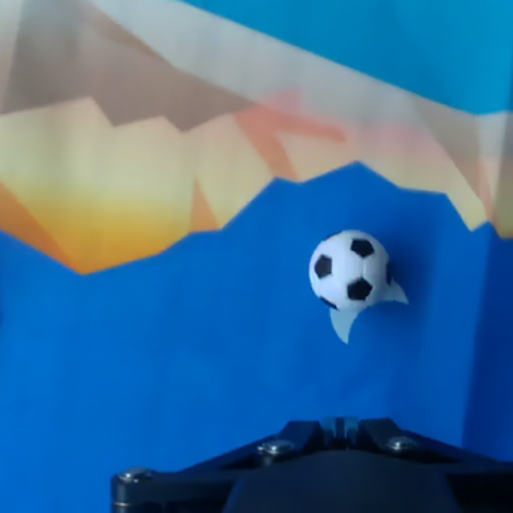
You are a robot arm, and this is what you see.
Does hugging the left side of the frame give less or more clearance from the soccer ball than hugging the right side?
more
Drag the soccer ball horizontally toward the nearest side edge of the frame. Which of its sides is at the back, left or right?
left
